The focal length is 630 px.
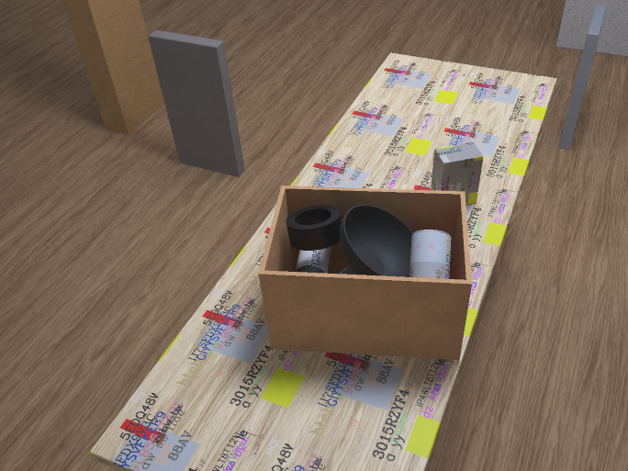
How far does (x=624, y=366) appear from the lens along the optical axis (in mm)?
2045

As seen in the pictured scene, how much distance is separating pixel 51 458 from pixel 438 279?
1.443 meters

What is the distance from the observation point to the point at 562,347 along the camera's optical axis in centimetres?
211.7

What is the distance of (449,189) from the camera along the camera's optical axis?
1.540 metres

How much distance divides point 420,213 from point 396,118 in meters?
0.657

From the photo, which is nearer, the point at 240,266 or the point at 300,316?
the point at 300,316

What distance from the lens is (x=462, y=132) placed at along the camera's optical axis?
1.832 m

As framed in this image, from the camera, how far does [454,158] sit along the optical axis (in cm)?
149.4

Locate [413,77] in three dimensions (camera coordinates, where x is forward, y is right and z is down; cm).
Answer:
(208.6, 32.9, -52.1)

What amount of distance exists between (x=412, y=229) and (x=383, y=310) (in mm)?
256

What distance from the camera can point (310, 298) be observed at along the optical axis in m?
1.171

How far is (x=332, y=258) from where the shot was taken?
144.6 centimetres

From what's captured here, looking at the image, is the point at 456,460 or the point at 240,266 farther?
the point at 456,460

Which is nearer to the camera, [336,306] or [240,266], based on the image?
[336,306]

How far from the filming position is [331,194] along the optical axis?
1319mm

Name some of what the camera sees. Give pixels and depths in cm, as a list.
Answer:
- bowl (375,241): 132.3 cm
- box (457,170): 150.5 cm
- can (430,254): 115.2 cm

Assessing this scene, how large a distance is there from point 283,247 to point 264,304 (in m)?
0.171

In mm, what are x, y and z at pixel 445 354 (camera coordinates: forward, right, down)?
(1234, 260, 235)
